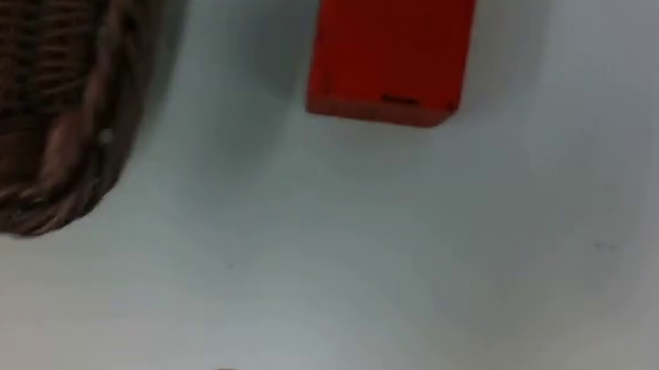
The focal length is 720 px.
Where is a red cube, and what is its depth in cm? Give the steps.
Position in the image: (394, 30)
Endpoints: (317, 22), (469, 44)
Size in the image = √((469 − 317)² + (44 − 22)²) = 154 px
Physical size ≈ 4.8 cm
Distance from the camera = focal length × physical size / size in the image = 720 × 4.8 / 154 = 22.4 cm
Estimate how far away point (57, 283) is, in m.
0.280
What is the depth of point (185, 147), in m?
0.278
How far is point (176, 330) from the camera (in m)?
0.278
